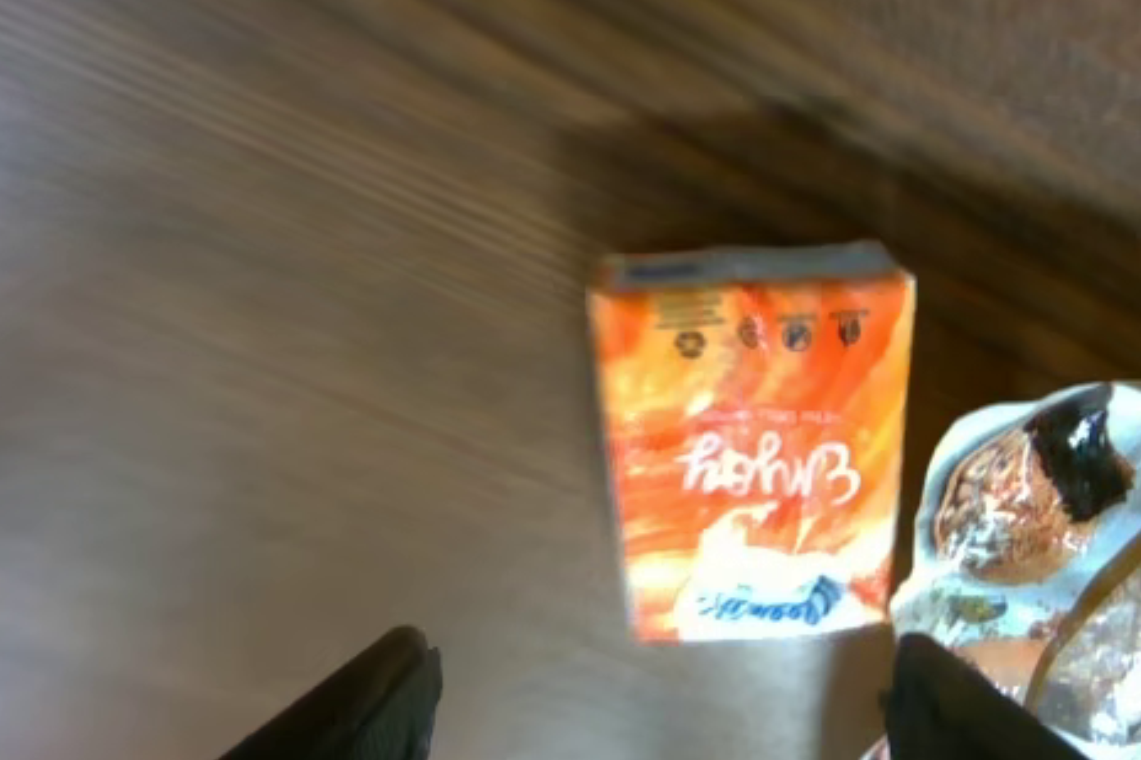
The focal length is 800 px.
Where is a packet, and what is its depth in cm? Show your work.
Location: (748, 335)
Opposite edges: (608, 450), (900, 436)
Apparent size = sqrt((900 - 608)^2 + (450 - 436)^2) = 292 px
Actual size: about 4.9 cm
Depth = focal length * actual size / apparent size = 800 * 4.9 / 292 = 13.4 cm
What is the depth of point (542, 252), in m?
0.15
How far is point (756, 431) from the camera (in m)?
0.13
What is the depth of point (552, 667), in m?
0.20
